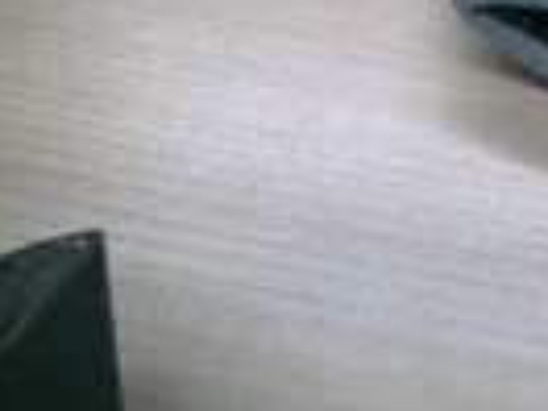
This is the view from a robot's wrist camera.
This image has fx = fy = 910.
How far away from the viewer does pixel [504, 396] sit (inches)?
Approximately 4 in.

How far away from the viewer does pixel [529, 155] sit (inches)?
Approximately 4 in.

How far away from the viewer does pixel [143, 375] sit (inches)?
Approximately 4 in.

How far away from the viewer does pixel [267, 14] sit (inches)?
Approximately 5 in.

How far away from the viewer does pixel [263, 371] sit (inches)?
Approximately 4 in.

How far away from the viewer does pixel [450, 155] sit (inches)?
Approximately 5 in.

